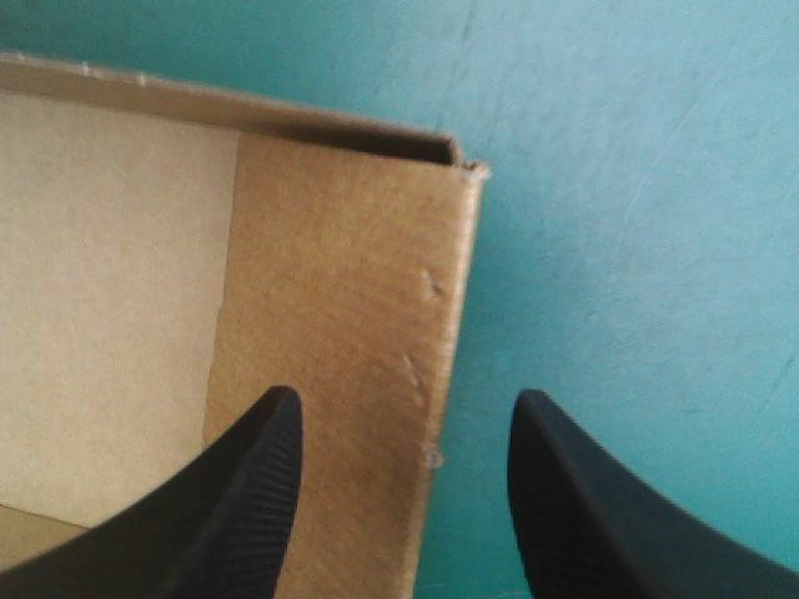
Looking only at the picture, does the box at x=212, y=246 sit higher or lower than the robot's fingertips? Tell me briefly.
The box at x=212, y=246 is higher in the picture.
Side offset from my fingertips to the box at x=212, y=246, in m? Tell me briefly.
Just about 0.075 meters left.
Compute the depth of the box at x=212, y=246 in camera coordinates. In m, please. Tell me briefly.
Roughly 0.243 meters.
